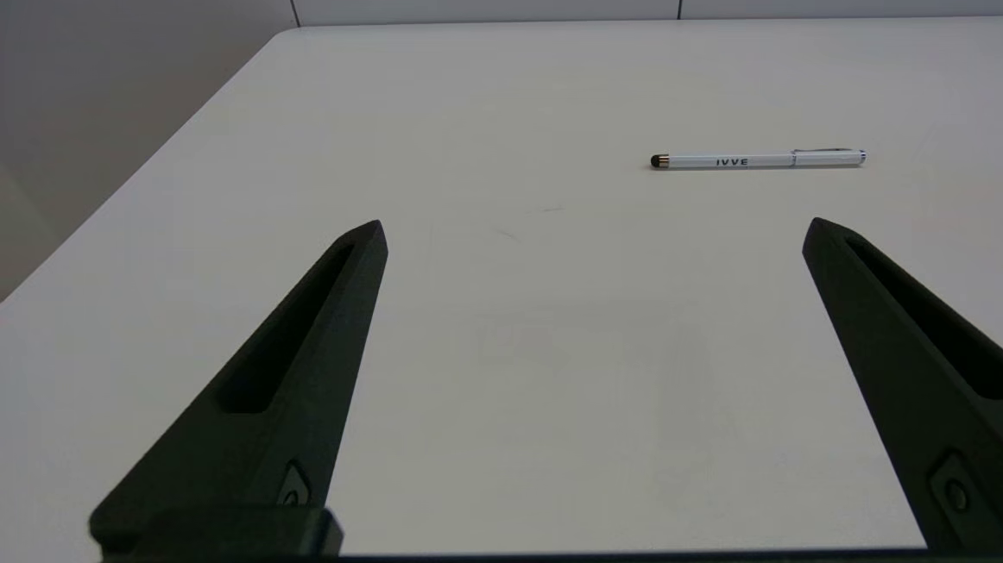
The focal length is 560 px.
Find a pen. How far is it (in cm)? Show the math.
Position in the image: (804, 156)
Opposite edges: (651, 162), (866, 156)
Apparent size = √((866 − 651)² + (162 − 156)²) = 215 px
True size ≈ 14.1 cm
Depth = focal length × true size / apparent size = 560 × 14.1 / 215 = 36.7 cm
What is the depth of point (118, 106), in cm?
63.5
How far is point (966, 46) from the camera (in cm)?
53.1
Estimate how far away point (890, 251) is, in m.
0.30
